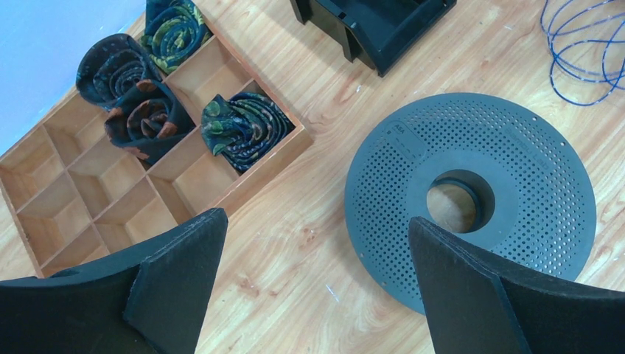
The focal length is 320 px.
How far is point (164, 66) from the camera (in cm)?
38.6
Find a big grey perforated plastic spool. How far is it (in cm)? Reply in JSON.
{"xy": [467, 139], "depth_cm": 28.1}
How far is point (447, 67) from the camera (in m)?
0.366
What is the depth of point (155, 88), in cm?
37.3
